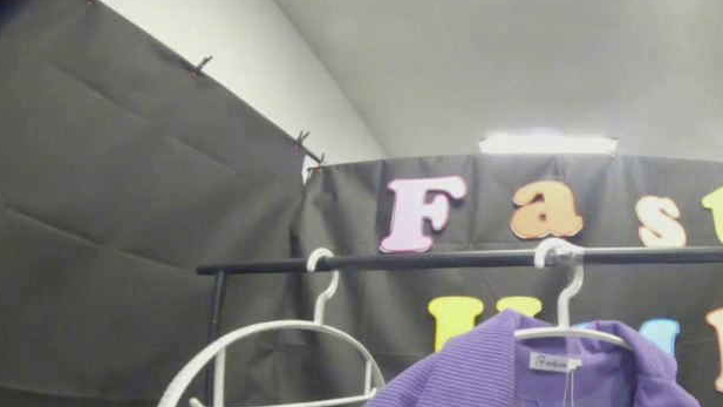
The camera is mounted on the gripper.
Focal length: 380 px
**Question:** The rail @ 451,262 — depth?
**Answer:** 373 millimetres.

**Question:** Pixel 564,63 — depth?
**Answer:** 2127 millimetres.

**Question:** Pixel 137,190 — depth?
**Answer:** 932 millimetres.

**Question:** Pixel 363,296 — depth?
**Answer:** 1163 millimetres.

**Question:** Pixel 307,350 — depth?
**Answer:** 1104 millimetres.

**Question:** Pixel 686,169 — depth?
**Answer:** 910 millimetres.

